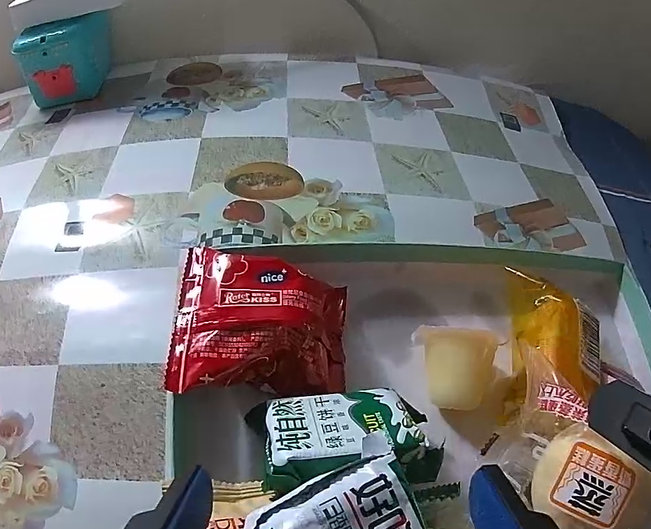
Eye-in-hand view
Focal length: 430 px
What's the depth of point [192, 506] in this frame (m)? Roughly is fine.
~0.09m

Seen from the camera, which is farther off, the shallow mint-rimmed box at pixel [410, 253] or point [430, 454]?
the shallow mint-rimmed box at pixel [410, 253]

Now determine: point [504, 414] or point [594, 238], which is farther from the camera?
point [594, 238]

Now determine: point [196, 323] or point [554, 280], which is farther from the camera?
point [554, 280]

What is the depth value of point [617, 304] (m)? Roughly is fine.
~0.27m

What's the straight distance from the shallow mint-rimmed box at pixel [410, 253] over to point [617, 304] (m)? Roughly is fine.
~0.17m

